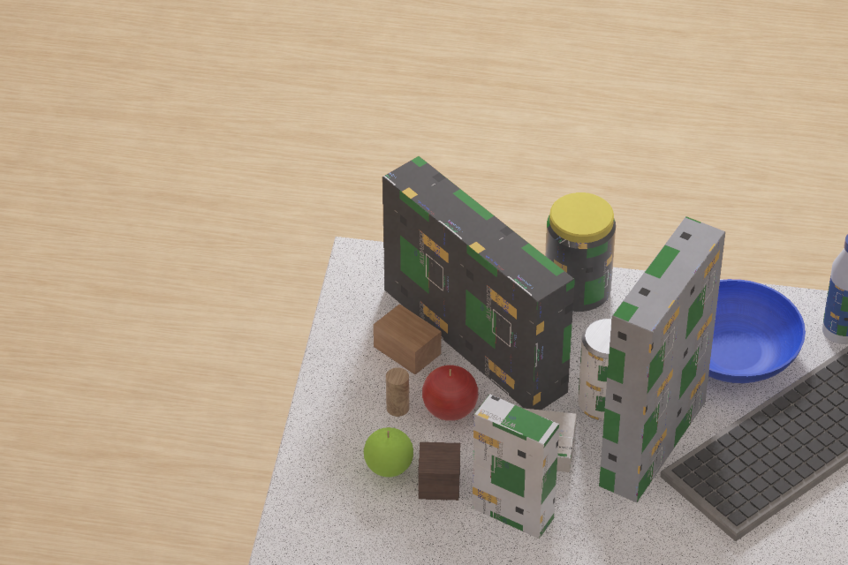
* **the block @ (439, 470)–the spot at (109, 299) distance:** 5 feet
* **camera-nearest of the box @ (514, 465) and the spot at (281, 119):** The box @ (514, 465)
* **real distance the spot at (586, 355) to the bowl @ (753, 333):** 1 foot
